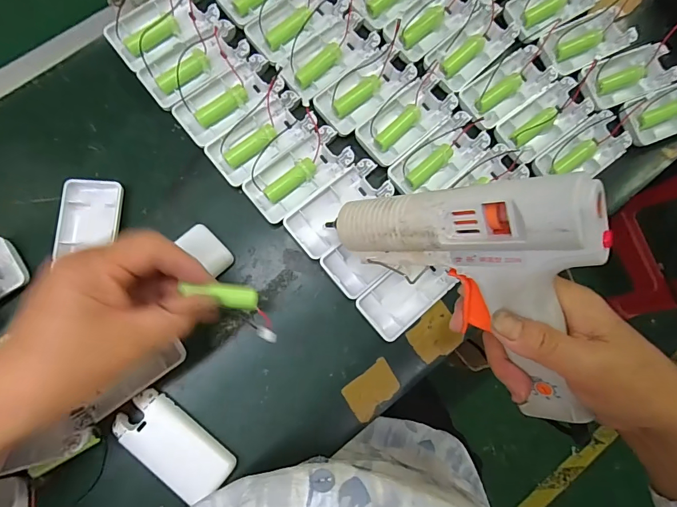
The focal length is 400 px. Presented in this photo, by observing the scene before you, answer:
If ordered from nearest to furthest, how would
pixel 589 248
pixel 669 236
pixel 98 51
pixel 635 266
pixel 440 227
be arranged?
1. pixel 589 248
2. pixel 440 227
3. pixel 98 51
4. pixel 635 266
5. pixel 669 236

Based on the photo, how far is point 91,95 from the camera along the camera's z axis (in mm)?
351

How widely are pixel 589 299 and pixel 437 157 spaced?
169 millimetres

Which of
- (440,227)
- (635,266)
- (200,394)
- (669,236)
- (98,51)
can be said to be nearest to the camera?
(440,227)

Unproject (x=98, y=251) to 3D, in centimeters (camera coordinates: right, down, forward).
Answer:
(-13.2, -0.1, 22.0)

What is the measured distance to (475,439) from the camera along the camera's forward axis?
1028 mm

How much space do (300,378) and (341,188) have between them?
0.545ft

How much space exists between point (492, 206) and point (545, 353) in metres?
0.088

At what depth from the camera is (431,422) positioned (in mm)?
498

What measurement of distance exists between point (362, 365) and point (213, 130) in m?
0.244

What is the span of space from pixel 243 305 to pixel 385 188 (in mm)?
158

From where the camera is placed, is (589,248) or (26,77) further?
(26,77)

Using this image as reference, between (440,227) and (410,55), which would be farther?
(410,55)

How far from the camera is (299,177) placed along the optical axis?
0.341 metres

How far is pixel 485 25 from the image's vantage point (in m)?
0.372

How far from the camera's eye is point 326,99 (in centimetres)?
35.7

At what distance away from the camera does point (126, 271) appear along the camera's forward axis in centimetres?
22.2

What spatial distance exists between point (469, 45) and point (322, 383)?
330 mm

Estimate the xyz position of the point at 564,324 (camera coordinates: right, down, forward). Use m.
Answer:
(0.136, 0.043, 0.241)

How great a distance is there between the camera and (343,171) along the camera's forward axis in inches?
13.54

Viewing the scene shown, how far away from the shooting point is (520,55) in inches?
14.56

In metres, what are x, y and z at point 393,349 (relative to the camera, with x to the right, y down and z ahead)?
(0.047, 0.081, 0.337)

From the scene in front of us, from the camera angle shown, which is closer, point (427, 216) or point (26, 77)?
point (427, 216)
